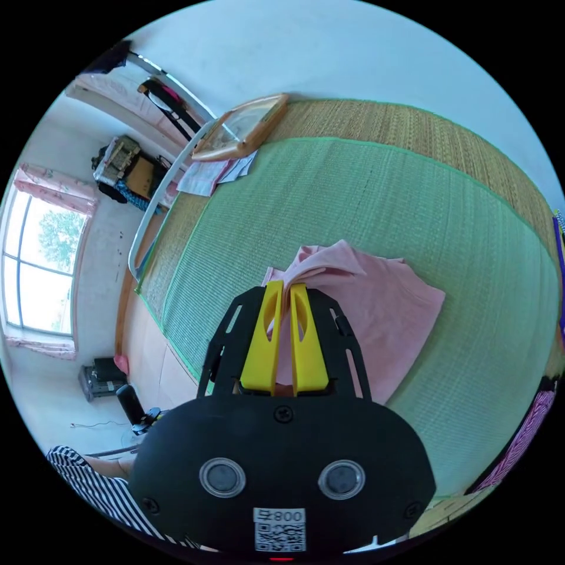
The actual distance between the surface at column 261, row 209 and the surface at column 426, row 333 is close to 56.8 centimeters.
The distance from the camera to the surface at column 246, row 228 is 51.5 centimeters.
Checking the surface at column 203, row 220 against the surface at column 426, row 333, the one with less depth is the surface at column 426, row 333.
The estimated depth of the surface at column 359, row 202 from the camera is 37.4 centimeters.
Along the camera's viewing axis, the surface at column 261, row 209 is 50.3 centimeters out.
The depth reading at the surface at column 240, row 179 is 57.7 centimeters.
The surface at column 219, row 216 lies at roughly 58.8 centimeters from the camera.
